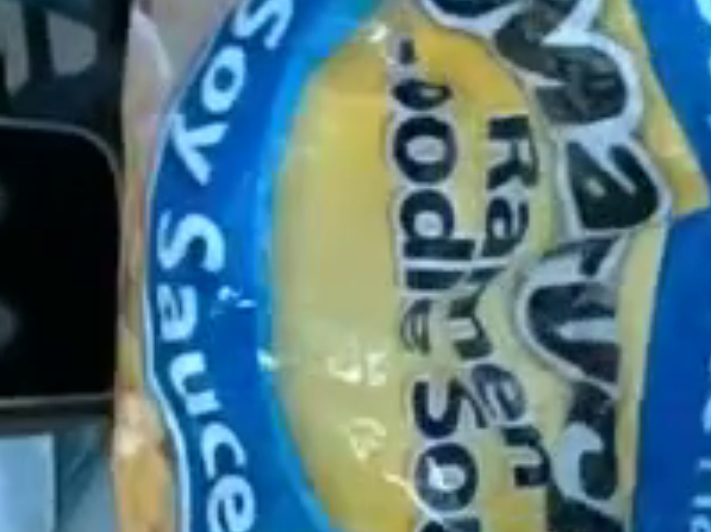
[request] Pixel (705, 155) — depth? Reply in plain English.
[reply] That's 3.3 inches.
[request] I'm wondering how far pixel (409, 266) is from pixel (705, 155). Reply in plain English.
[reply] Straight line: 1.2 inches.
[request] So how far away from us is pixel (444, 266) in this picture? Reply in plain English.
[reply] The camera is 4.1 inches from pixel (444, 266).
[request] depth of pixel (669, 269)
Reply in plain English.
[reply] It's about 3.4 inches away.
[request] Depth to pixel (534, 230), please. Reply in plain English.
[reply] About 3.8 inches from the camera.
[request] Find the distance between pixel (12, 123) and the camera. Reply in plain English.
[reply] 7.5 inches.
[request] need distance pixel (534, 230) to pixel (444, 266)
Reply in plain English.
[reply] I'd say 0.4 inches.
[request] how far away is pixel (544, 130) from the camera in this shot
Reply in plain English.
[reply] The depth is 3.6 inches.
